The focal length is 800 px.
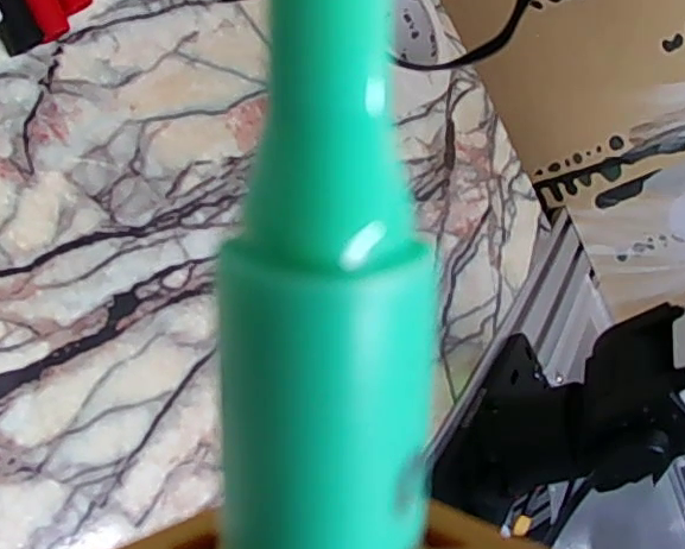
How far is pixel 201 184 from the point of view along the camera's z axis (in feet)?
1.190

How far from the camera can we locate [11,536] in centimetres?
24.3

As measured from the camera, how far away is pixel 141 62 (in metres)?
0.351

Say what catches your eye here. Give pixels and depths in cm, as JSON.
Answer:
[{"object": "green marker", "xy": [328, 218], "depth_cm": 4.6}]

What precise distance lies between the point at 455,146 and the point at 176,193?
29.3 centimetres

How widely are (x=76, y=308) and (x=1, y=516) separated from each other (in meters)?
0.088

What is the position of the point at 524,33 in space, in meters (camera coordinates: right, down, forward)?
(0.167, -0.214, 0.685)

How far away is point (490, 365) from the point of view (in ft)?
1.765

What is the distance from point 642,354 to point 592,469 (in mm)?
71

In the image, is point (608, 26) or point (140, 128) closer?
point (140, 128)

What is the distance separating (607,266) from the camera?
758mm

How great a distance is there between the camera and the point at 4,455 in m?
0.251

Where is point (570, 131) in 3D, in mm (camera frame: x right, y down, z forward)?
(213, -128, 711)

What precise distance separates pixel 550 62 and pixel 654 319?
34.0cm

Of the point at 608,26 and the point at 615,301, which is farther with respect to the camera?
the point at 615,301

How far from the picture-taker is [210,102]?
383 mm

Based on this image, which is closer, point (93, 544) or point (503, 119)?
point (93, 544)

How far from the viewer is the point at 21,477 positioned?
0.253m
